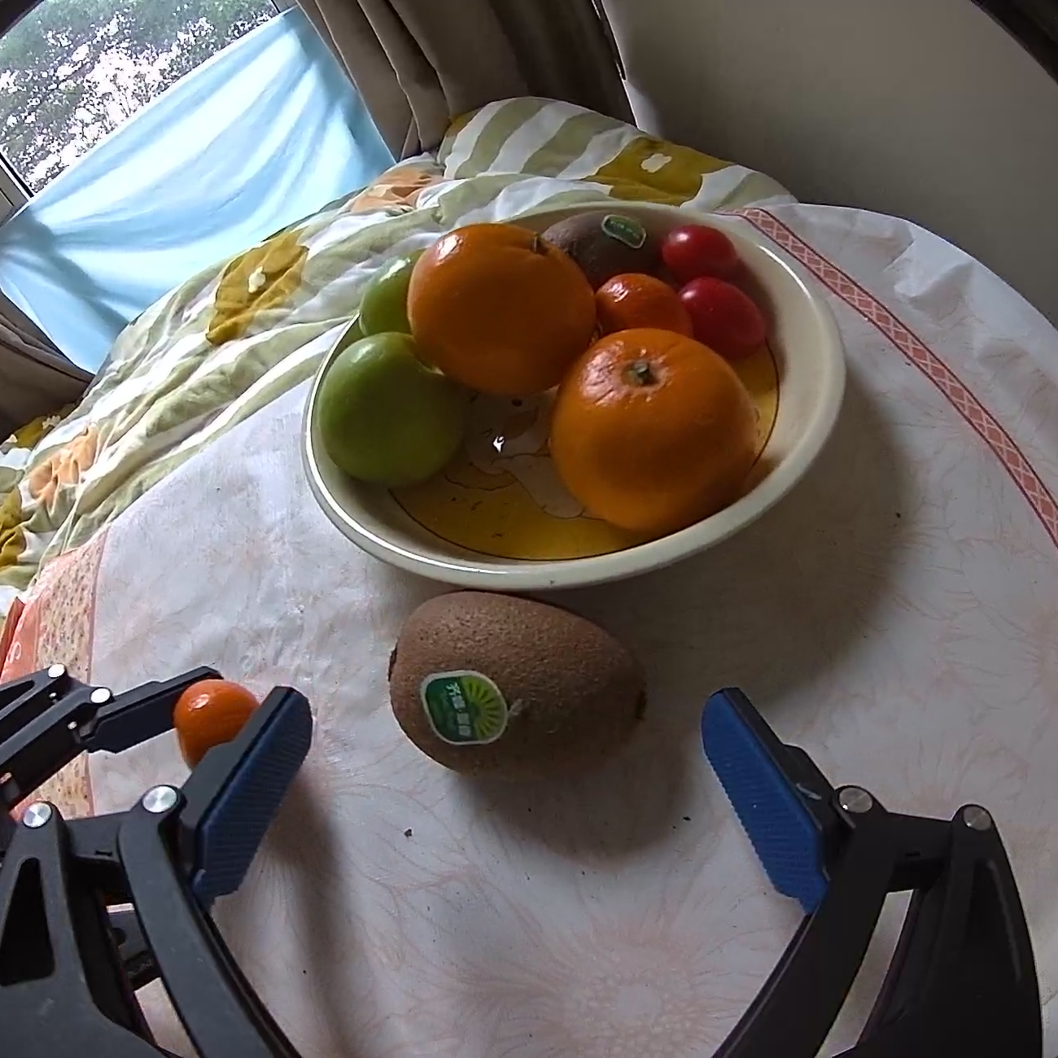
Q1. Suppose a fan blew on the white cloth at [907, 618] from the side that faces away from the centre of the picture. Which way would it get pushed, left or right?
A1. left

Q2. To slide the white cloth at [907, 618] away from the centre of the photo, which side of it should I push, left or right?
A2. left

